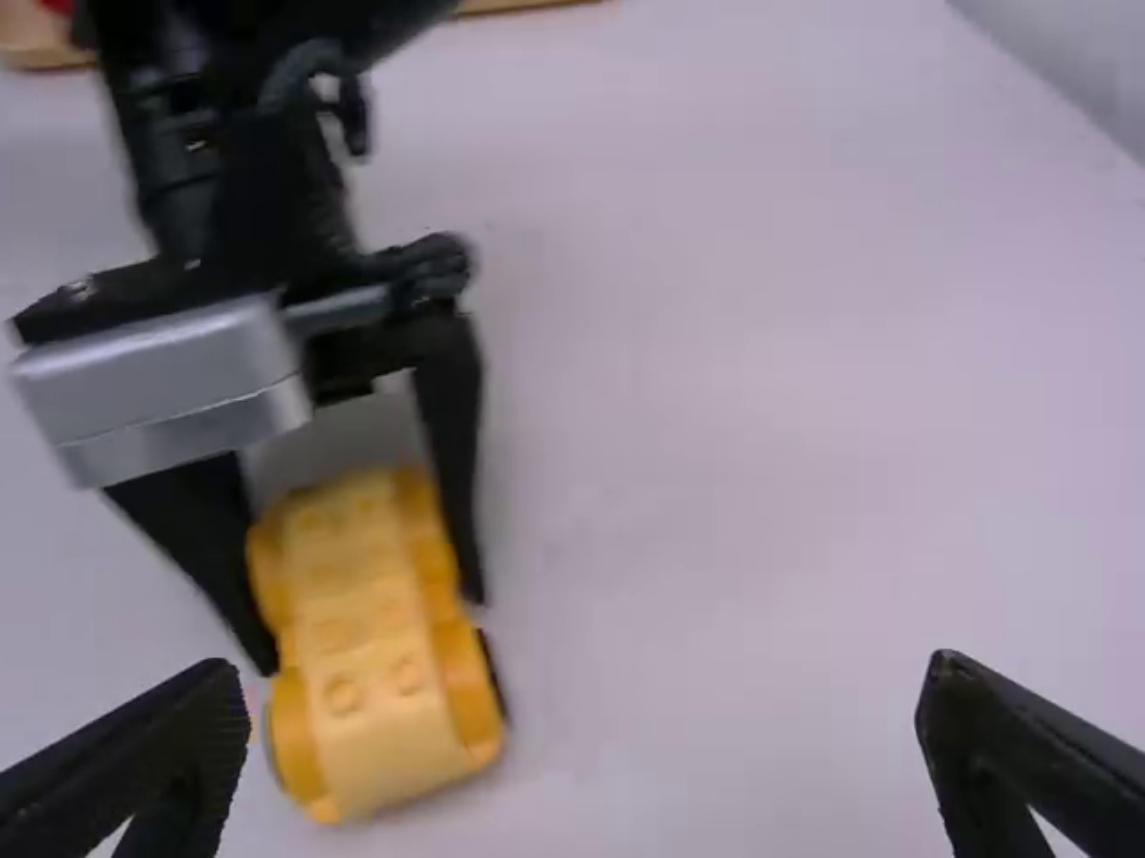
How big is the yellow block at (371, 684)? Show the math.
Physical span ~ 9.0 cm
Edges: (311, 490), (407, 799)
Span in the image = sqrt((407 - 311)**2 + (799 - 490)**2) = 324 px
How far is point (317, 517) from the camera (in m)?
0.203
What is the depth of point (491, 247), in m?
0.318
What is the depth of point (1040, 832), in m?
0.080
